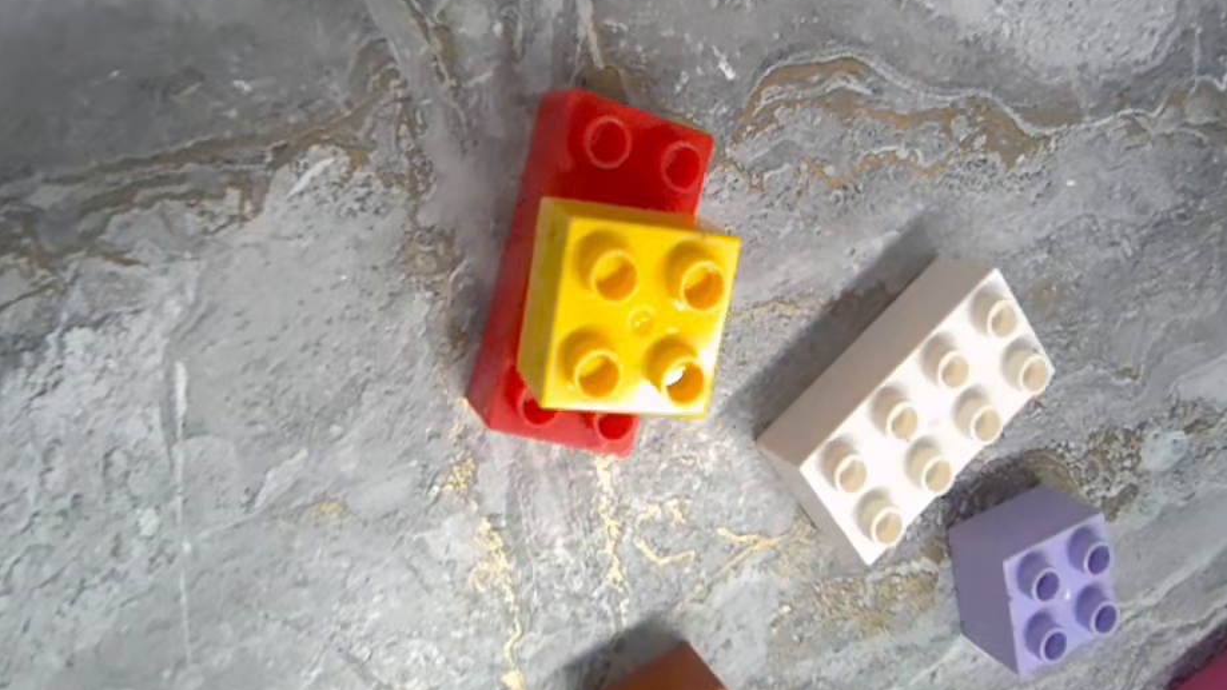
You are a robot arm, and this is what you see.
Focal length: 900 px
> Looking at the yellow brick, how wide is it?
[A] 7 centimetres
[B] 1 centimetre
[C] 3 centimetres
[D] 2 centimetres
[C]
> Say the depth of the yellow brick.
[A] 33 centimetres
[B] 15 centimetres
[B]
